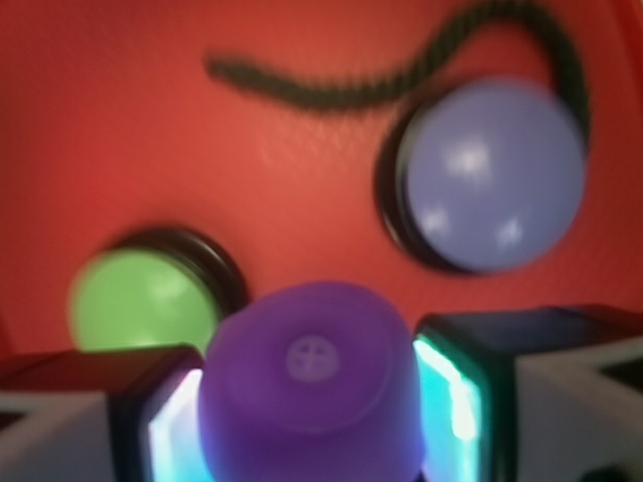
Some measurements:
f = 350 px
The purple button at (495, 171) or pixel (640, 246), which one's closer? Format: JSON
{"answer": "purple button at (495, 171)"}
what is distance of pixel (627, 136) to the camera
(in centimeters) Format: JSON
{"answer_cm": 16.4}
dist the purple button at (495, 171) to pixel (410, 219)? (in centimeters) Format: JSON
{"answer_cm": 3.7}
